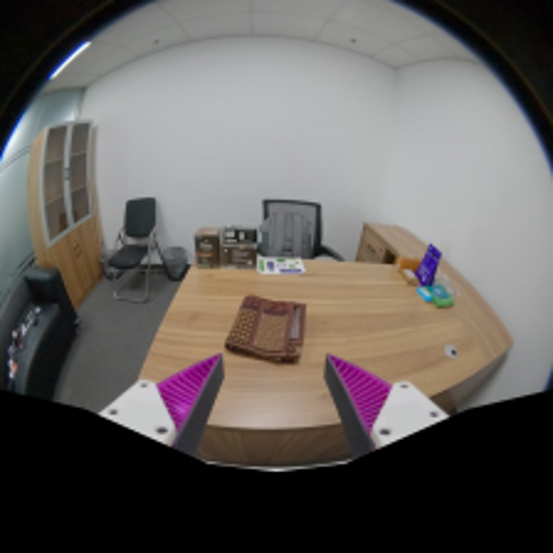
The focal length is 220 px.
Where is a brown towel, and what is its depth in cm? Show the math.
Location: (265, 329)
Endpoints: (236, 323), (302, 334)
Size in the image = sqrt((302 - 236)^2 + (334 - 323)^2) = 67 px
Physical size ≈ 17.6 cm
Distance from the camera = focal length * physical size / size in the image = 220 * 17.6 / 67 = 57.8 cm
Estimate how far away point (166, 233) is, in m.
1.93
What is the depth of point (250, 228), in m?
0.80
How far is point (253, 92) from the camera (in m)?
1.34
